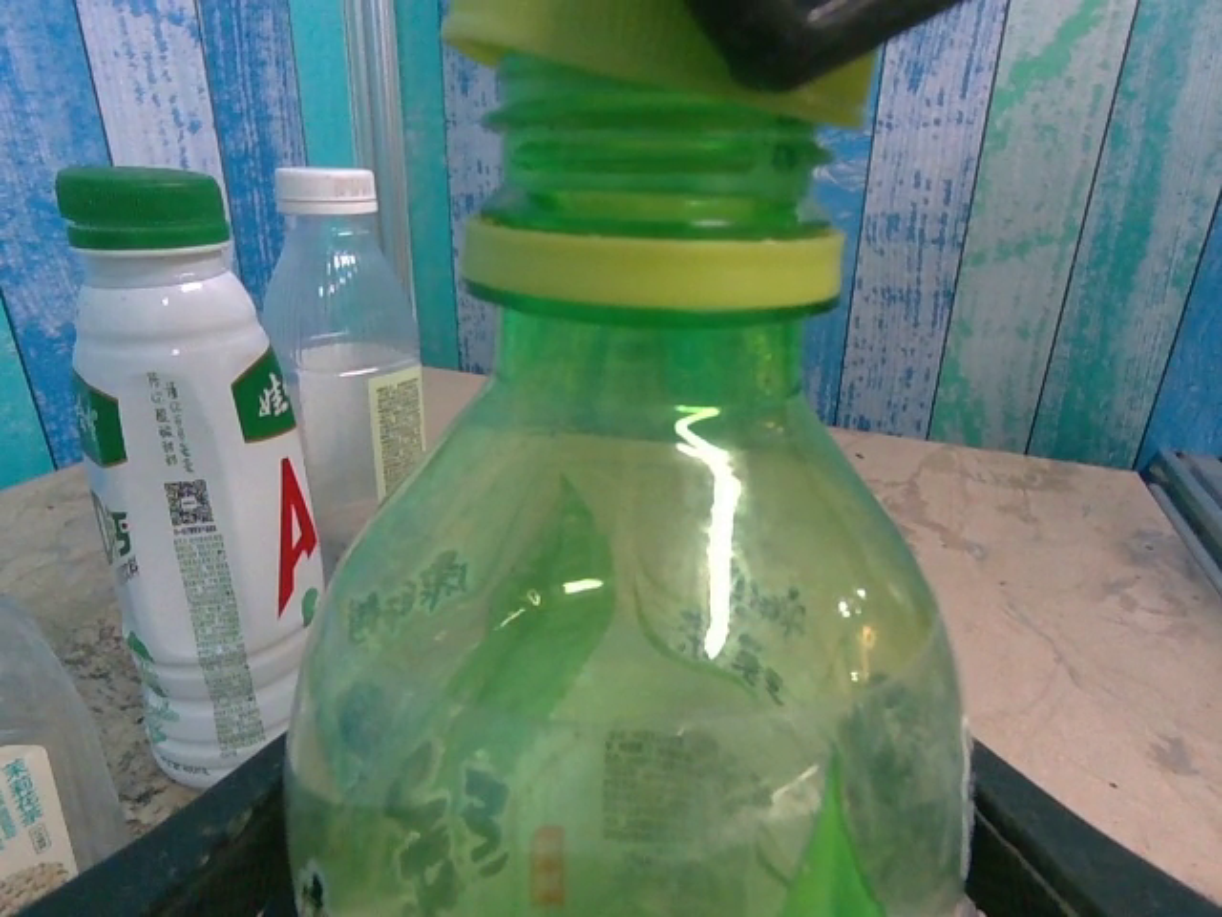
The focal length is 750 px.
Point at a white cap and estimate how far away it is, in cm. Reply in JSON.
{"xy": [302, 190], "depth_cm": 29.9}
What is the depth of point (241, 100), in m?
0.618
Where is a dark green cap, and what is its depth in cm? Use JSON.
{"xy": [121, 209], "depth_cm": 19.5}
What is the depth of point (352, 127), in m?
0.736
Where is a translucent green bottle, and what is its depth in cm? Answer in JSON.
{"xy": [631, 673], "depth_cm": 5.1}
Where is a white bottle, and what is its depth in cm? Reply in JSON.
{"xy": [184, 411], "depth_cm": 20.9}
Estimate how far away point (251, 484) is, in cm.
22.6
